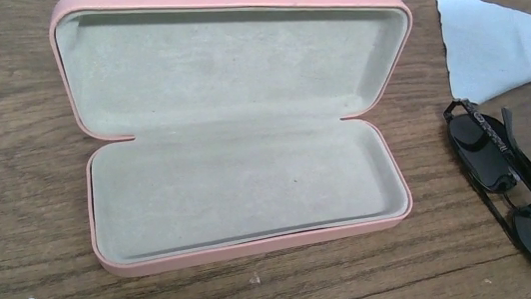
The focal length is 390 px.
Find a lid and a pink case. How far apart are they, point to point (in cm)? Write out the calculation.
Lid: pixel (151, 60), depth ≈ 18.0 cm
Pink case: pixel (224, 98), depth ≈ 21.2 cm
Difference in the image plane ≈ 3.1 cm
Depth difference = 21.2 - 18.0 = 3.2 cm
Total distance = sqrt(difference in the image plane^2 + depth difference^2) = sqrt(3.1^2 + 3.2^2) = 4.5 cm
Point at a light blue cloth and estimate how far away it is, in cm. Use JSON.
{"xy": [501, 48], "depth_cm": 32.5}
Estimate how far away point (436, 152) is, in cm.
25.8
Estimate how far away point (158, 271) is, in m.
0.184
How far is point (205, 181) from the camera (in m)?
0.212
